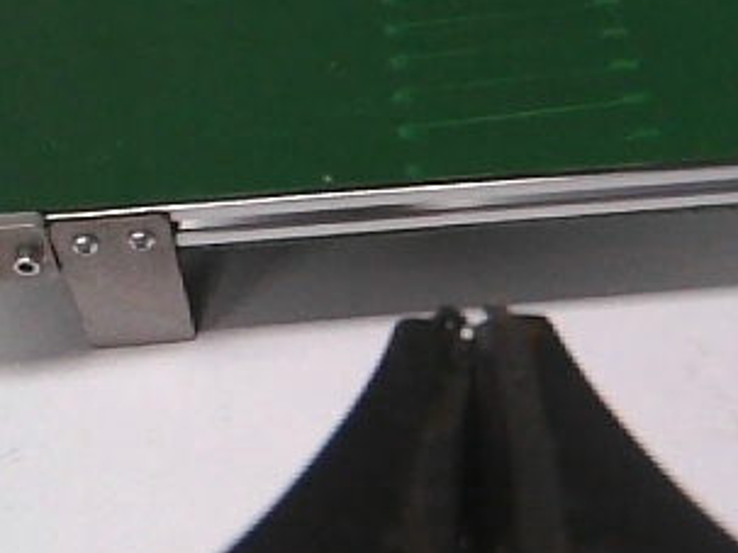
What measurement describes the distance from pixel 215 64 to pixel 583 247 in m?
0.147

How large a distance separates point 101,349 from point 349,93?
12.0cm

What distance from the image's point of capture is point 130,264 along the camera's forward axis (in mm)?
373

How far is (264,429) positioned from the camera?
397 mm

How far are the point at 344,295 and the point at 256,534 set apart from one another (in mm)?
347

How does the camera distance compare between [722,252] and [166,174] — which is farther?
[722,252]

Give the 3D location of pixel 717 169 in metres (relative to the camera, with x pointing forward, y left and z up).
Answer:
(0.361, -0.107, 0.032)

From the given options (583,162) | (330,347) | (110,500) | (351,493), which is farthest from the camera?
(330,347)

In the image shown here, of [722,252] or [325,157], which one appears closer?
[325,157]

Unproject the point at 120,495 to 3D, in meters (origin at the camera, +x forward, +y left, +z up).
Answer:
(0.386, 0.075, -0.065)

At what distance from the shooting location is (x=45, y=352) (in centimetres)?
41.3

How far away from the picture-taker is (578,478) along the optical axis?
0.082 m

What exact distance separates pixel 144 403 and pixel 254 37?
0.123 metres

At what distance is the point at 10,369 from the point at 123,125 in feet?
0.306

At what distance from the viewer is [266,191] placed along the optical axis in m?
0.358

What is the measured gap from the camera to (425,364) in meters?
0.101

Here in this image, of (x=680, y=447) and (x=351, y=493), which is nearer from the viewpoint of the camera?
(x=351, y=493)

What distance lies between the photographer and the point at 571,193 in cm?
36.3

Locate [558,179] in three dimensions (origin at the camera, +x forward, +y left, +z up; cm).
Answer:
(35.9, -5.7, 2.9)

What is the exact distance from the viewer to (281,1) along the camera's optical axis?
40.2 centimetres

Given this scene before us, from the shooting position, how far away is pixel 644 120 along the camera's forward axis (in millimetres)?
369

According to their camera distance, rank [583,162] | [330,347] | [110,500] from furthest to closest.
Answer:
[330,347]
[110,500]
[583,162]
